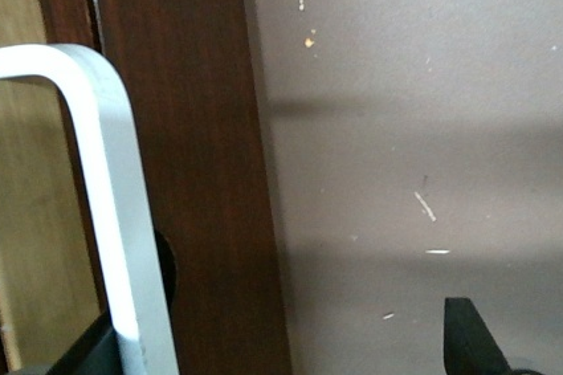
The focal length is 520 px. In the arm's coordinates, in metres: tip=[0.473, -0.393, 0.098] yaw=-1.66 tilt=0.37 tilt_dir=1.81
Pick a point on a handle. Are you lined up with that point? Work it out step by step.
Handle: pixel (125, 232)
Going straight down, the gripper lands at: (377, 198)
Gap right in the image: about -0.026 m
Gap up in the image: about 0.042 m (measured in the arm's xy plane; from this camera angle, the point appears below the landing spot)
Image right, in the arm's axes = (cos(yaw), sin(yaw)) = (cos(-1.66), sin(-1.66)) = (-0.089, -0.996)
Image up, in the arm's axes = (-sin(yaw), cos(yaw)) = (0.996, -0.089)
Move = gap right * image right + gap up * image up = -0.026 * (-0.089, -0.996) + 0.042 * (0.996, -0.089) = (0.044, 0.022) m
Goal = tip + move = (0.473, -0.393) + (0.044, 0.022) = (0.517, -0.371) m
Distance to move = sqrt(0.044^2 + 0.022^2) = 0.049 m
Lined up (within 0.02 m)? 0.049 >= 0.02, so no
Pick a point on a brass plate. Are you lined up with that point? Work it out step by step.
Brass plate: pixel (19, 192)
Going straight down, the gripper lands at: (377, 198)
Gap right in the image: about -0.061 m
Gap up in the image: about 0.049 m
Image right, in the arm's axes = (cos(yaw), sin(yaw)) = (cos(-1.66), sin(-1.66)) = (-0.089, -0.996)
Image up, in the arm's axes = (-sin(yaw), cos(yaw)) = (0.996, -0.089)
Move = gap right * image right + gap up * image up = -0.061 * (-0.089, -0.996) + 0.049 * (0.996, -0.089) = (0.054, 0.056) m
Goal = tip + move = (0.473, -0.393) + (0.054, 0.056) = (0.527, -0.337) m
Distance to move = sqrt(0.054^2 + 0.056^2) = 0.078 m
Lined up (within 0.02 m)? 0.078 >= 0.02, so no
